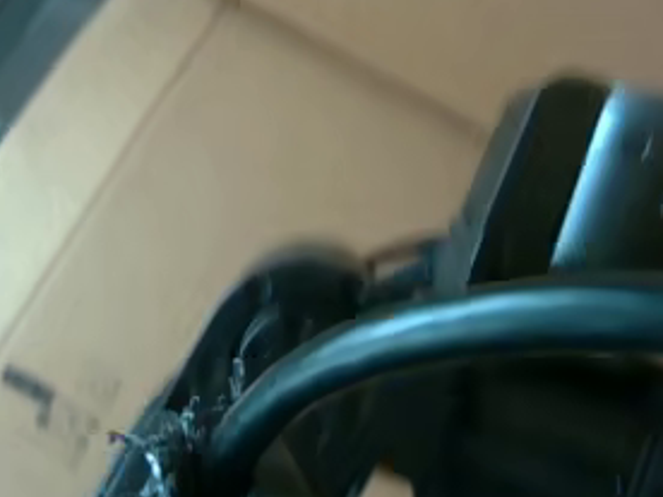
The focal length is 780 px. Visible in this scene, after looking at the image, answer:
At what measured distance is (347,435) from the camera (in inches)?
8.03

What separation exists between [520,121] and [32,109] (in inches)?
36.80

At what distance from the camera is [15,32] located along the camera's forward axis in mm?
3851

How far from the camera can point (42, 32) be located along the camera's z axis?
3.889 m

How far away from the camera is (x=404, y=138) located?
3.353ft

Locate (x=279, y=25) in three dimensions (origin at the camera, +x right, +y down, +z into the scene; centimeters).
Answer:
(-7.2, -31.0, 105.5)

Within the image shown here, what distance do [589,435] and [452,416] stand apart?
0.035 meters

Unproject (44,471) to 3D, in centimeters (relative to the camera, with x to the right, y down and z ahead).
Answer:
(-32.9, 25.6, 88.3)

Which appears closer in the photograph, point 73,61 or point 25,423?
point 25,423

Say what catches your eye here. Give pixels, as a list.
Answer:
- lifted cord (556,315)

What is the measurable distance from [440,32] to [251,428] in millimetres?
796

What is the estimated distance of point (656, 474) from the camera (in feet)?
0.698

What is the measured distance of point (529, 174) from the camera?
0.217 m

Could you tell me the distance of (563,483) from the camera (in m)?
0.216

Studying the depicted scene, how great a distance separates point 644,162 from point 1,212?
35.89 inches

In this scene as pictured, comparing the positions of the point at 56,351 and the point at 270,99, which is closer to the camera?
the point at 56,351

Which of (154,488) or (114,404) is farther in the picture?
(114,404)

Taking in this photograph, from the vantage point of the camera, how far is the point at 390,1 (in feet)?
2.685
